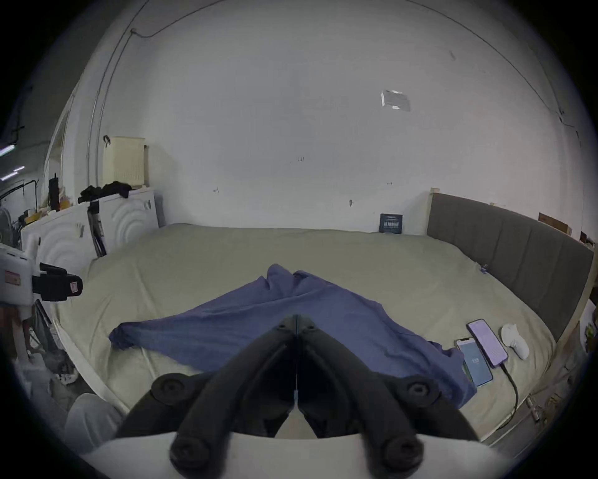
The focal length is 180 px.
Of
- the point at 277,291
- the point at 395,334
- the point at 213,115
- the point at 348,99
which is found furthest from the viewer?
the point at 213,115

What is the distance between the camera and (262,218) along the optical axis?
4.063 feet

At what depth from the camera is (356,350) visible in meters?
0.294

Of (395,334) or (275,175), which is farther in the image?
(275,175)

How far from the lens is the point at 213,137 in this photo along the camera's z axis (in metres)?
1.078

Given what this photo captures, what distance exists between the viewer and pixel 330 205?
3.814ft

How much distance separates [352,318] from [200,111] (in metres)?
1.621

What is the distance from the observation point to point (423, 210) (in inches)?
43.00

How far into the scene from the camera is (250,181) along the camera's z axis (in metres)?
1.163

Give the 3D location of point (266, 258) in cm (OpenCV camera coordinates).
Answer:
(-13.2, 7.3, 70.4)

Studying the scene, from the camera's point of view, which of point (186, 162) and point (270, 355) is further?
point (186, 162)

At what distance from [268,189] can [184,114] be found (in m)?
1.019

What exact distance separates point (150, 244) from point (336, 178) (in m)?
1.235

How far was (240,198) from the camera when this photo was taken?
3.958ft

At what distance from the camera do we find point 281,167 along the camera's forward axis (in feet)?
3.656

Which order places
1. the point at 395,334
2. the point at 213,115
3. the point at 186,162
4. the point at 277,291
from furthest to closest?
the point at 186,162 → the point at 213,115 → the point at 277,291 → the point at 395,334

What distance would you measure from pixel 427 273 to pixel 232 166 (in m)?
1.303

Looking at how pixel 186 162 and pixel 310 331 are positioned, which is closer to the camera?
pixel 310 331

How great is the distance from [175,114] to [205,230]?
1.102 metres

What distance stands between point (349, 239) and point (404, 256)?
307 mm

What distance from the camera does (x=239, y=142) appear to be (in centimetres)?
108.1

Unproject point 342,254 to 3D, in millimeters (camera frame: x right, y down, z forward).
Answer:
(186, 61, 749)

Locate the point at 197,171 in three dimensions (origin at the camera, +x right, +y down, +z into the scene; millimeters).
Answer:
(-796, -532, 1172)
